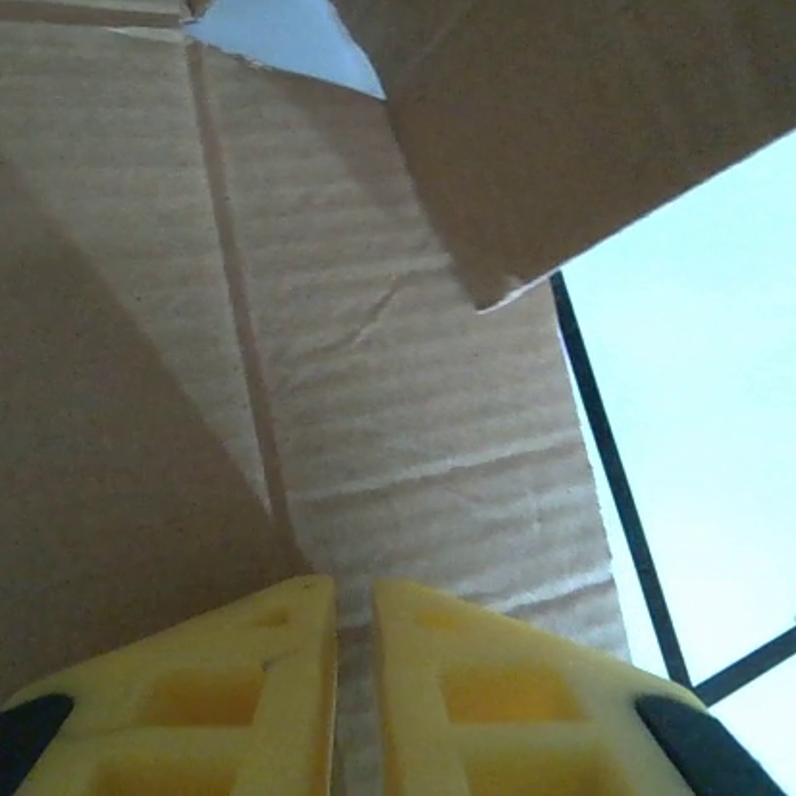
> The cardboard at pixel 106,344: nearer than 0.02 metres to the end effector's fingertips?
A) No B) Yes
A
